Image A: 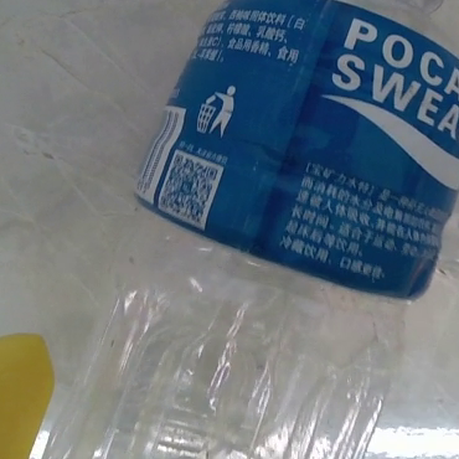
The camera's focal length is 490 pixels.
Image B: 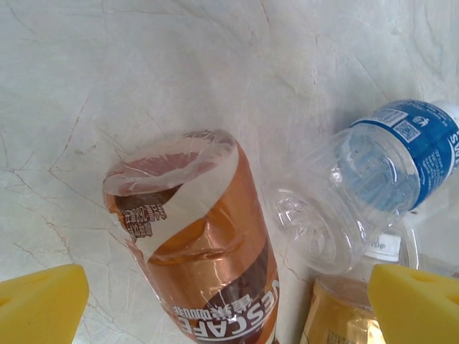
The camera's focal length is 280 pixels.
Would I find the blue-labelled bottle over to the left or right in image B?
right
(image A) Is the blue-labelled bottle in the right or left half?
right
